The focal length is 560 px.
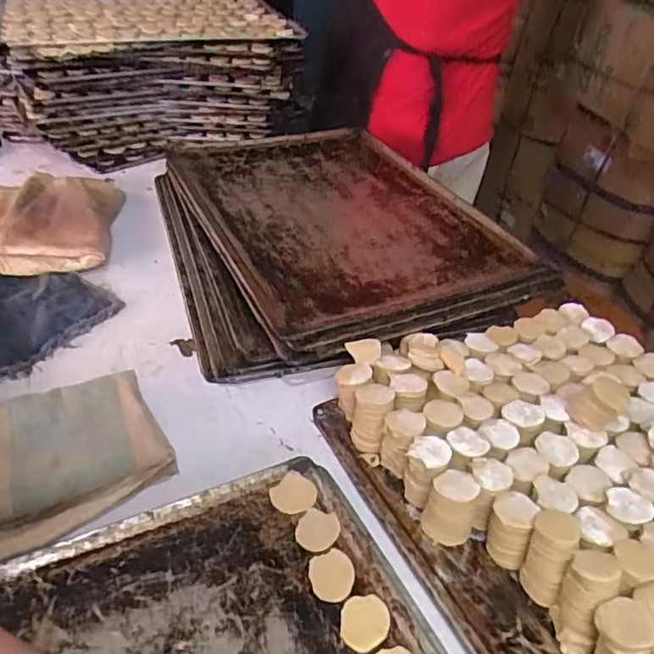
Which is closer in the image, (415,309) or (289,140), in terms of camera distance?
(415,309)

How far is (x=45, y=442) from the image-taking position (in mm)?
413

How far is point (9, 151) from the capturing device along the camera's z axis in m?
0.946

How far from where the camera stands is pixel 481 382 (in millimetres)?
499

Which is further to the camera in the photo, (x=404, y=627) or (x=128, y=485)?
(x=128, y=485)

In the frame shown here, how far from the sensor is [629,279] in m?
2.011

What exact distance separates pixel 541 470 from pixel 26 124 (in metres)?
0.919

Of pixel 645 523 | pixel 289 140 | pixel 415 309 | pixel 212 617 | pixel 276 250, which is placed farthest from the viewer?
pixel 289 140

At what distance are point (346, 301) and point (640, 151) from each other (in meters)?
1.572

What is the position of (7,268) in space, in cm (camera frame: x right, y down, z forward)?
(-34.3, -6.2, 60.4)

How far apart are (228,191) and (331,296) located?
27.6cm

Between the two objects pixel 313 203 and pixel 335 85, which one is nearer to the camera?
pixel 313 203

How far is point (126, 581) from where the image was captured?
358 mm

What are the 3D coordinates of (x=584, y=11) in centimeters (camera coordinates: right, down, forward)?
(87.2, -106.7, 190.1)

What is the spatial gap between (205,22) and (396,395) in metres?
0.871

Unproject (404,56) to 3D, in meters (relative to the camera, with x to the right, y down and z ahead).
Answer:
(0.149, -0.522, 1.084)

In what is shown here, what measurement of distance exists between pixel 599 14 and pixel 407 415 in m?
1.899

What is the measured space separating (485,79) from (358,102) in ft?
0.855

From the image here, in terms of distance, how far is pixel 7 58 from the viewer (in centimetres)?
81.9

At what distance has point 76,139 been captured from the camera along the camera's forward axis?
0.878 m

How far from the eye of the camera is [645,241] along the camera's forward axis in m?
1.911

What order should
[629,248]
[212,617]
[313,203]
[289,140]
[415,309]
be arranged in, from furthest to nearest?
1. [629,248]
2. [289,140]
3. [313,203]
4. [415,309]
5. [212,617]

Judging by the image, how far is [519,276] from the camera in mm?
618
